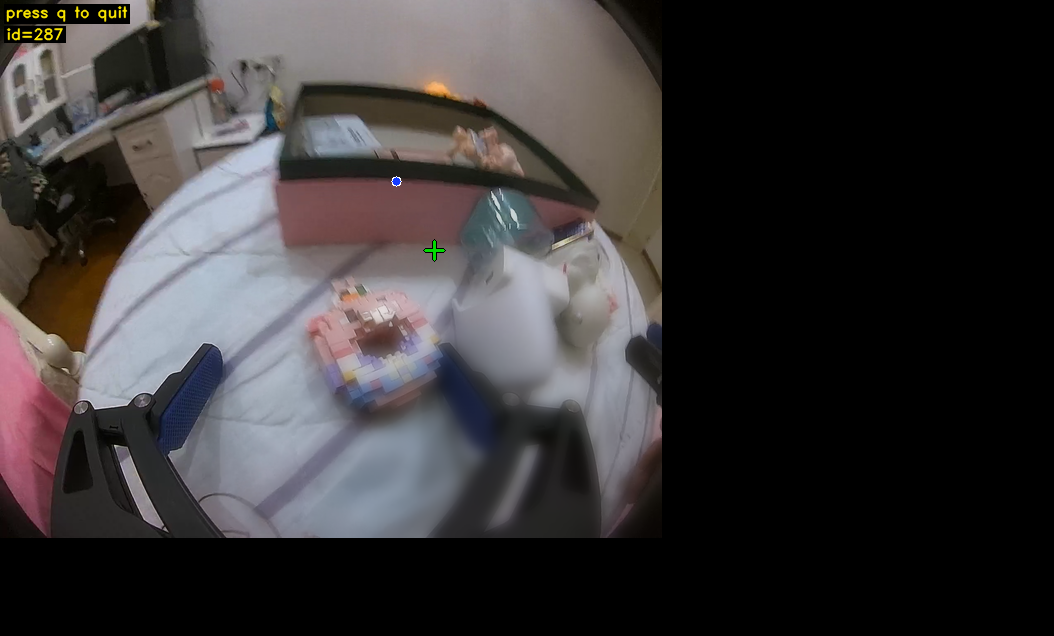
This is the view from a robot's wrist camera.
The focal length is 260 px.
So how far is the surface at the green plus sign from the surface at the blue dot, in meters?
0.06 m
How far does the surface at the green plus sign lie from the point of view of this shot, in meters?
0.15 m
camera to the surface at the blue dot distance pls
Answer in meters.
0.12 m
